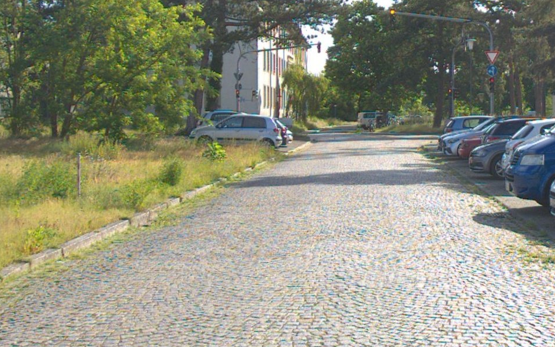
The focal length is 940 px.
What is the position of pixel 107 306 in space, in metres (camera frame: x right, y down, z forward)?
(-1.38, 1.04, 8.05)

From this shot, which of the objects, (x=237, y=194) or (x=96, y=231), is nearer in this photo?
(x=96, y=231)

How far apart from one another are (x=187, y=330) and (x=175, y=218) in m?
8.84

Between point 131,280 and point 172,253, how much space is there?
6.34 feet

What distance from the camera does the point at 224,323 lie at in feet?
24.3

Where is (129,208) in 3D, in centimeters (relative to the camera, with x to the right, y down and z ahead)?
(-229, 52, 1517)

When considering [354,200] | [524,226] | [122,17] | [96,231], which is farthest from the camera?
[122,17]

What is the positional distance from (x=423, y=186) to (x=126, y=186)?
7001mm

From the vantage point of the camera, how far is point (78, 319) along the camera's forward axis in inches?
301

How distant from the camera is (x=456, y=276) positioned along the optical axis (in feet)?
29.4

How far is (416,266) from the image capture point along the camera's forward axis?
9.66 m

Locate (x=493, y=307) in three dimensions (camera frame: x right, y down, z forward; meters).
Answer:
(1.74, 1.04, 7.53)

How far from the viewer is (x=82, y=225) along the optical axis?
13.1 metres

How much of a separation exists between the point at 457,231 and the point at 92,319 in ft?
21.2

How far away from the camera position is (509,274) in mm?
9372

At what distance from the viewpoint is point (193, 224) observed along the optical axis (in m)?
14.4

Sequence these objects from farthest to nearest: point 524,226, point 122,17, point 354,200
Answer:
point 122,17 > point 354,200 > point 524,226

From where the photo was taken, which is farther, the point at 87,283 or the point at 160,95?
the point at 160,95

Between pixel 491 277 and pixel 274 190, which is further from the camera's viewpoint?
pixel 274 190

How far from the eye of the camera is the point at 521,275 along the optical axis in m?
9.20

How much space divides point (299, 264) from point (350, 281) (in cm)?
119

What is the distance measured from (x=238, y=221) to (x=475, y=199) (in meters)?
5.72

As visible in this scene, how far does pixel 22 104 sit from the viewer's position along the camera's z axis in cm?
3632
